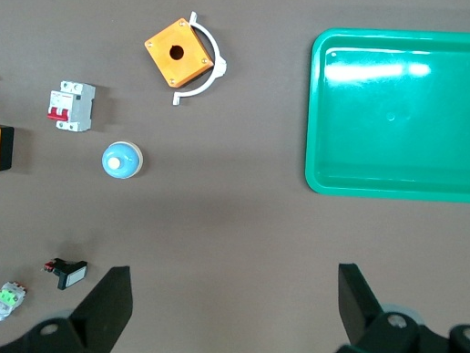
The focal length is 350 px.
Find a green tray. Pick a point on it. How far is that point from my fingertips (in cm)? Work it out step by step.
Where the fingertips would meet: at (234, 271), depth ≈ 16.4 cm
Green tray: at (416, 111), depth ≈ 57.2 cm
Ahead = object depth - fingertip depth = 57.2 - 16.4 = 40.8 cm
Right of the fingertips ≈ 26.9 cm
Down from the fingertips ≈ -11.0 cm
Straight-line distance = √(ahead² + right² + down²) = √(40.8² + 26.9² + (-11.0)²) = 50.1 cm
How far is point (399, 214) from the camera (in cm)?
59.5
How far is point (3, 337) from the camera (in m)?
0.67
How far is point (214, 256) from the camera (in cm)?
62.3
